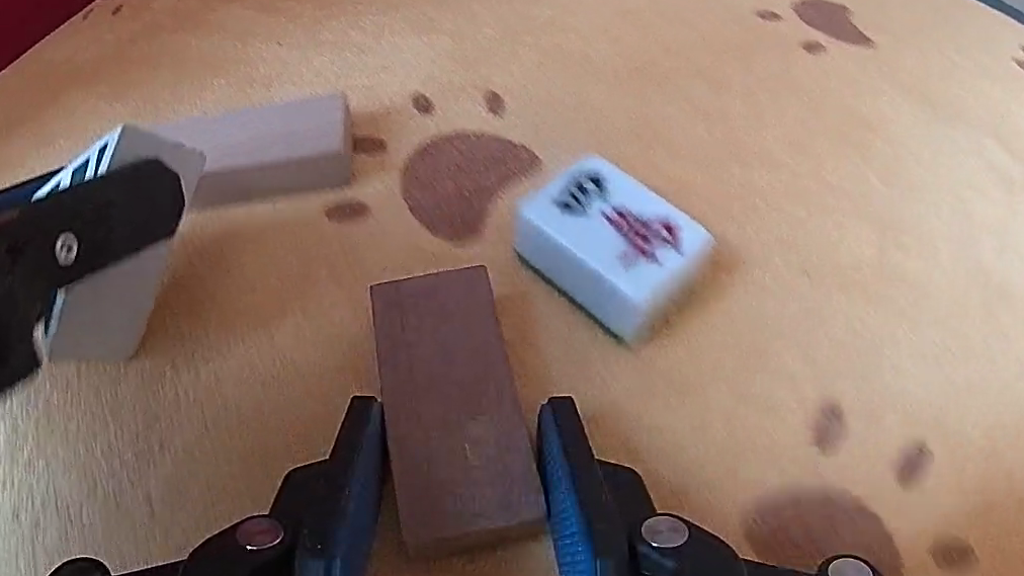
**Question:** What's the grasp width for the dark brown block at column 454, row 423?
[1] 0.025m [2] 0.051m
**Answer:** 1

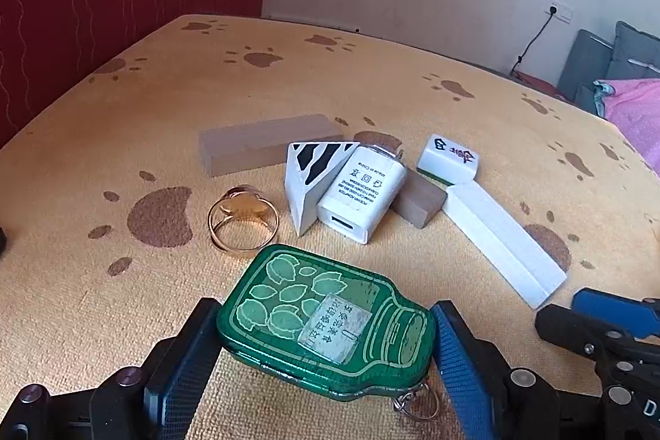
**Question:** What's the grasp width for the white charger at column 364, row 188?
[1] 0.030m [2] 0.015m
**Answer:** 1

